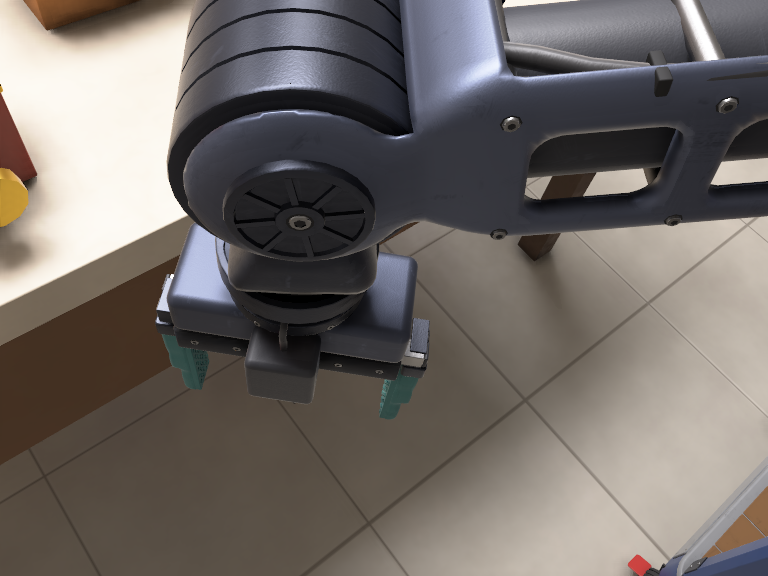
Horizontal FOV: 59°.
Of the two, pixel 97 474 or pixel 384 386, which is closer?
pixel 384 386

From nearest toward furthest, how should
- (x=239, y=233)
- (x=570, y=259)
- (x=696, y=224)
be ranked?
(x=239, y=233) → (x=570, y=259) → (x=696, y=224)

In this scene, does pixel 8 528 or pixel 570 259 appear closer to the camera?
pixel 8 528

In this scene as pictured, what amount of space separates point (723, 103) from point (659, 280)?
1581 mm

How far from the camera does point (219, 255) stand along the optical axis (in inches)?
11.15

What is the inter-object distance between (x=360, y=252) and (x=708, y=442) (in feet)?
4.659

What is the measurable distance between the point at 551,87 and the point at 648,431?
140.4 cm

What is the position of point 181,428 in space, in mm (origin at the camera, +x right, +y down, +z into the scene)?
(-389, 270, 1315)

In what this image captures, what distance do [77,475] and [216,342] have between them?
1.076 metres

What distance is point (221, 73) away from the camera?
0.622 feet

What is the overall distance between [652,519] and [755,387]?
0.427 metres

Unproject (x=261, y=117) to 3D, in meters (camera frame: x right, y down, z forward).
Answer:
(-0.033, -0.046, 0.184)

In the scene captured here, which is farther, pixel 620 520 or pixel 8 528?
pixel 620 520

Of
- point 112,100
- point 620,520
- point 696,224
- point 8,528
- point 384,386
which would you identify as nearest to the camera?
point 384,386

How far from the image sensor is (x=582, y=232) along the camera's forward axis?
170.4 cm

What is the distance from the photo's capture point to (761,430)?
1.477 metres

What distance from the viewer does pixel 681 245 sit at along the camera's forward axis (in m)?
1.723

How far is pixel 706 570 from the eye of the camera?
1.066 m

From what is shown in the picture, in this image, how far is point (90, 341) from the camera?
0.766 meters

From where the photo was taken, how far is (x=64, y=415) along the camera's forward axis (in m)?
0.847

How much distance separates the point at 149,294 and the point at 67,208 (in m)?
0.205

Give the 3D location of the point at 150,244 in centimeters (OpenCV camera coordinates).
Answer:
(-20.1, -3.8, 59.1)

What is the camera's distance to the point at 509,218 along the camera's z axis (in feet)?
0.736
